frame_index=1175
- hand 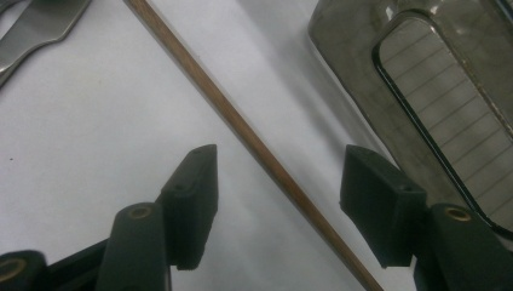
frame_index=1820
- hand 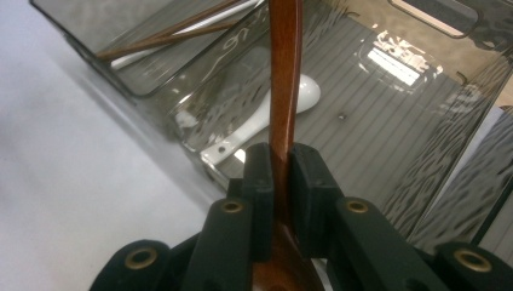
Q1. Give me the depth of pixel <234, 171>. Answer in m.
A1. 0.230m

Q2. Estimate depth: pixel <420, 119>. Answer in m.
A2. 0.252m

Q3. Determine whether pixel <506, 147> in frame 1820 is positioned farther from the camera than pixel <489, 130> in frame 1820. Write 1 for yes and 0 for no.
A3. 0

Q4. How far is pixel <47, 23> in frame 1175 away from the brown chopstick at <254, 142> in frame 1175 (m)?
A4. 0.115m

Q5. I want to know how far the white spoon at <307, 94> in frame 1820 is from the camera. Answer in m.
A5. 0.247m

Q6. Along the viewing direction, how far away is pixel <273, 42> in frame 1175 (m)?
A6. 0.136m

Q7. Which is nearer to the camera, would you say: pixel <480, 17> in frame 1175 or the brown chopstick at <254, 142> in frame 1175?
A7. Pixel <480, 17> in frame 1175

